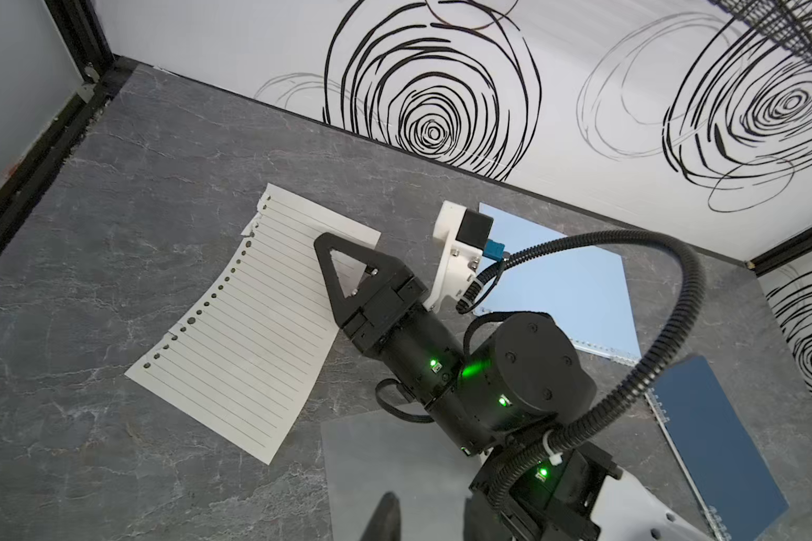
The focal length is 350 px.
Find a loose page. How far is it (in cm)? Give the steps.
Position in the image: (245, 336)
Edges: (196, 419), (329, 210)
Size in the image = √((329 − 196)² + (419 − 210)²) = 248 px
Actual size ≈ 24.8 cm
Distance from the camera = focal length × actual size / size in the image = 350 × 24.8 / 248 = 35.0 cm
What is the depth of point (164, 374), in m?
0.302
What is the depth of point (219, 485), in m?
0.284
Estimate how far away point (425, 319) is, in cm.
27.8
